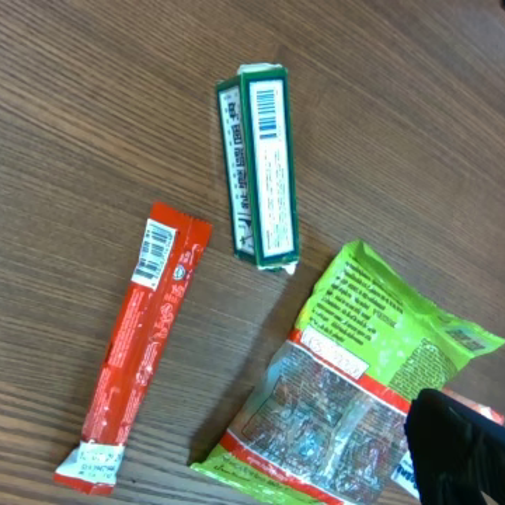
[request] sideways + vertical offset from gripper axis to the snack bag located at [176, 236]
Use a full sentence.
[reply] To center the snack bag located at [176, 236] on the tool axis, the gripper moves 0.4 centimeters to the left and 2.4 centimeters down.
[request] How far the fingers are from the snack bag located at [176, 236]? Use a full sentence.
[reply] Measured at the fingertips, my distance to the snack bag located at [176, 236] is 14.8 centimeters.
